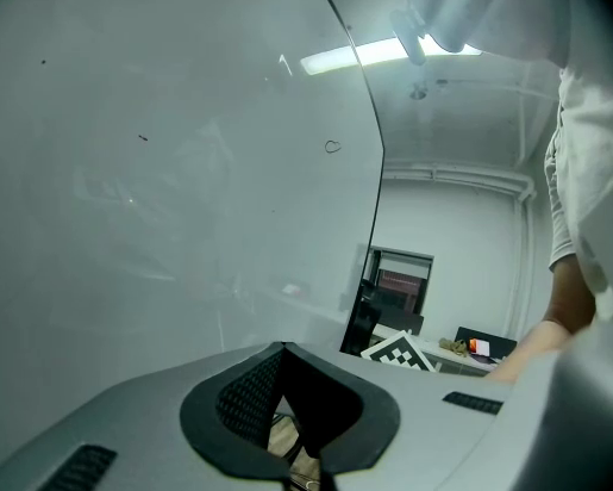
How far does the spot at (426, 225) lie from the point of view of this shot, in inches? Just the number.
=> 86.7
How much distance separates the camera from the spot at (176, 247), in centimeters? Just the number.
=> 9.8
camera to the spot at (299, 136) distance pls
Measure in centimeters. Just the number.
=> 19.4
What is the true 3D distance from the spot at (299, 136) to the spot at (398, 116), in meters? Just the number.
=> 2.432
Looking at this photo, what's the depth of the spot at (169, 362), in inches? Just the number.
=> 3.8
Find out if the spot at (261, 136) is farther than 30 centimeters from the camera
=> Nope.
